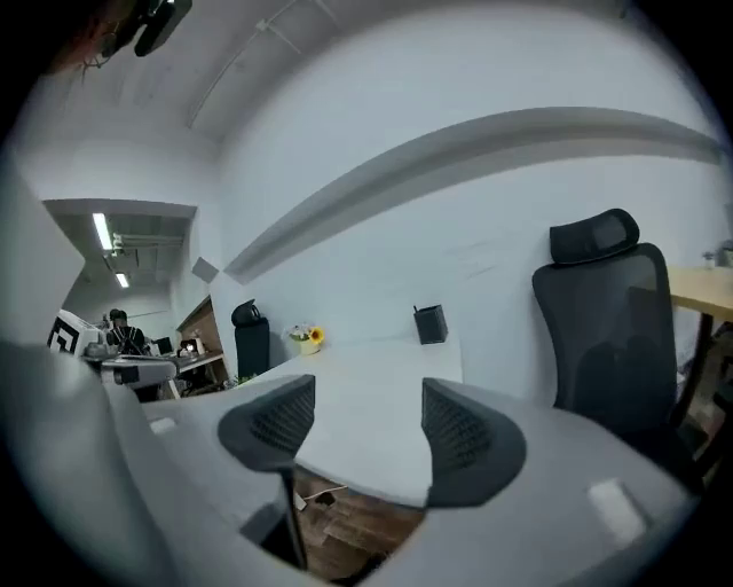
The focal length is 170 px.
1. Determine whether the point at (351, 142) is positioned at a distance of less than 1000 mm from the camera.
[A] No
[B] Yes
[B] Yes
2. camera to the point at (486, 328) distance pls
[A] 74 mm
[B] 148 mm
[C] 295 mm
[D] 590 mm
[D] 590 mm
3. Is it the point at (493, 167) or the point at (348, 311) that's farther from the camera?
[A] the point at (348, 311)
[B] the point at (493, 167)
[A] the point at (348, 311)
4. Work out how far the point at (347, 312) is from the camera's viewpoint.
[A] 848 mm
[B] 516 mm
[A] 848 mm
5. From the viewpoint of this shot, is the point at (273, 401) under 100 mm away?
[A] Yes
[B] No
[A] Yes
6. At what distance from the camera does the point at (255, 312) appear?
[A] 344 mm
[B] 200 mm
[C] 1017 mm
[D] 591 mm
[C] 1017 mm
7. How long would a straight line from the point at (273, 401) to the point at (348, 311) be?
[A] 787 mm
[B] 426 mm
[A] 787 mm
